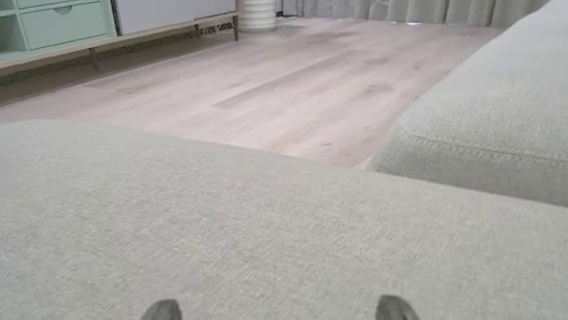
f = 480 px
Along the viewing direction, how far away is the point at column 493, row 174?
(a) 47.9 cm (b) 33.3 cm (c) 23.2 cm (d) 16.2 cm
a
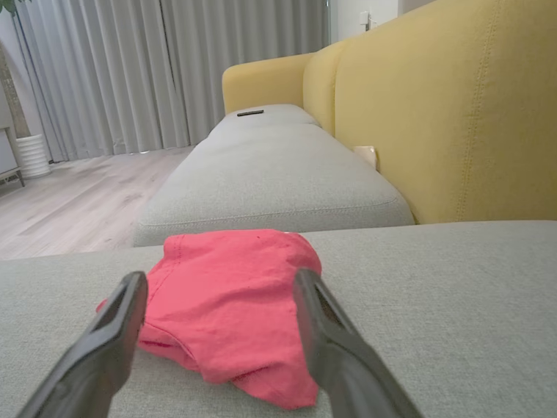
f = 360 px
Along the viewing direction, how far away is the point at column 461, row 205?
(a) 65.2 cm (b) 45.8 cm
a
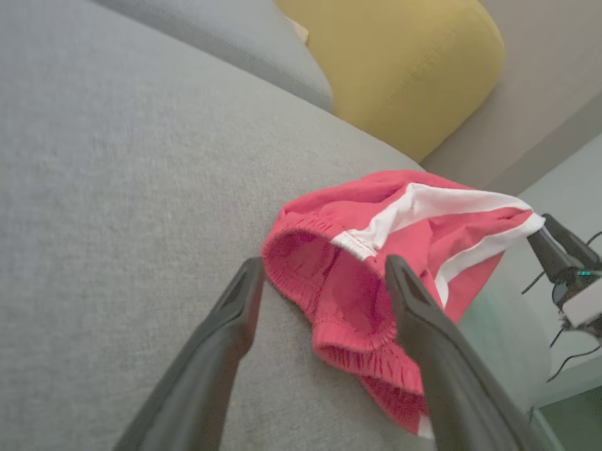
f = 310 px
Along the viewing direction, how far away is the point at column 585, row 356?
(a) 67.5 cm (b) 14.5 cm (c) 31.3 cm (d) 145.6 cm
a
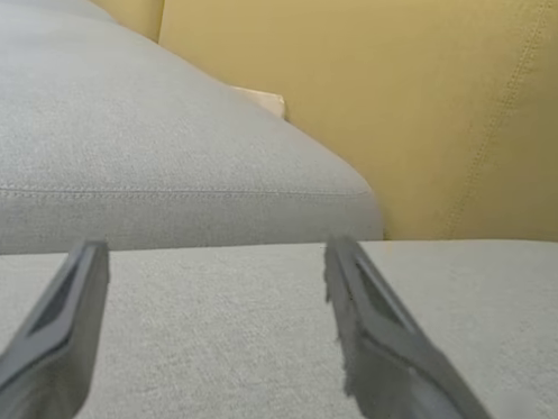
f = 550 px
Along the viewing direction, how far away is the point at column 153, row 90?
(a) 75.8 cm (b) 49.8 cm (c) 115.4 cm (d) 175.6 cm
a
